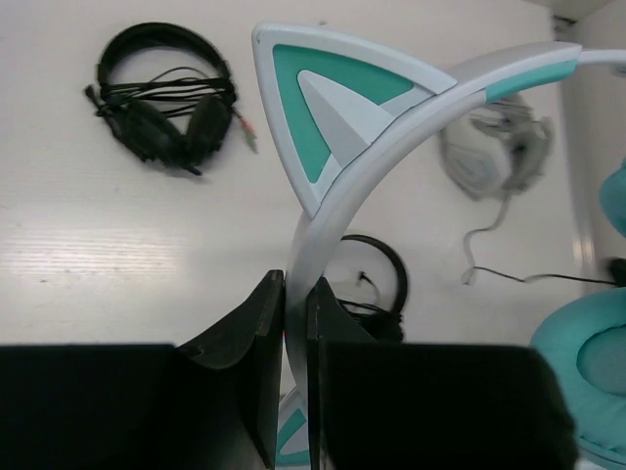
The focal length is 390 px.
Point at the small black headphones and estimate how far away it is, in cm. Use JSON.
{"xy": [140, 126], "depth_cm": 42.4}
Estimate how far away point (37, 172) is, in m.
0.442
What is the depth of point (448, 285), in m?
0.629
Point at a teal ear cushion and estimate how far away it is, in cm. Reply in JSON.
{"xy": [561, 338], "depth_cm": 17.4}
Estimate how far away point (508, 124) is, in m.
0.703
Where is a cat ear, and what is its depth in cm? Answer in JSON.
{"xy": [335, 88], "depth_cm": 10.1}
